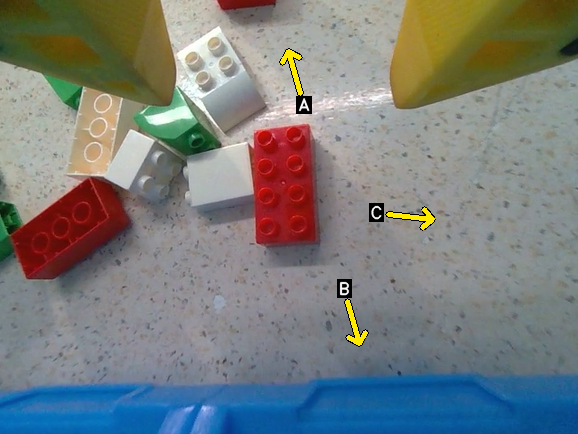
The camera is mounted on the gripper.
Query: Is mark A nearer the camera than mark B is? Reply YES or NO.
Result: NO.
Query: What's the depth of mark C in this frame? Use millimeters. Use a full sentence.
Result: Mark C lies at roughly 185 mm from the camera.
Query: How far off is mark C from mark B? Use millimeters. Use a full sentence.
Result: The real-world distance between mark B and mark C is approximately 75 mm.
